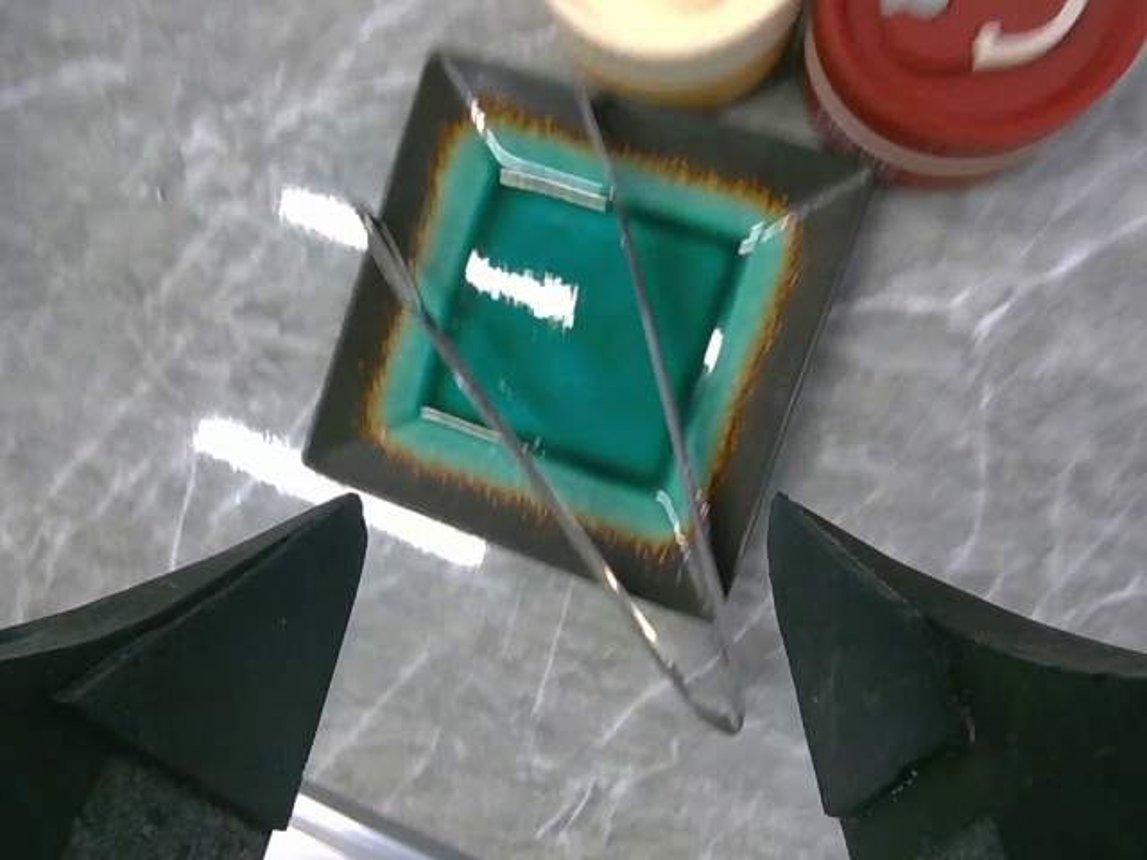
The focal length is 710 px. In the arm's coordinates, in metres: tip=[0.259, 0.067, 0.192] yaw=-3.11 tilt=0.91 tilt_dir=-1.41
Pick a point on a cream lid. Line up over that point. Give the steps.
Cream lid: pixel (667, 40)
Where the gripper would land: (640, 476)
Gap right in the image ≈ 0.015 m
Gap up in the image ≈ 0.169 m
Image right, in the arm's axes = (cos(yaw), sin(yaw)) = (cos(-3.11), sin(-3.11)) = (-1.000, -0.032)
Image up, in the arm's axes = (-sin(yaw), cos(yaw)) = (0.032, -1.000)
Move = gap right · image right + gap up · image up = 0.015 · (-1.000, -0.032) + 0.169 · (0.032, -1.000) = (-0.010, -0.169) m
New position = tip + move = (0.259, 0.067) + (-0.010, -0.169) = (0.249, -0.102) m
Distance to move = √((-0.010)² + (-0.169)²) = 0.169 m
Lined up before moving (within 0.02 m)? 0.169 ≥ 0.02, so no
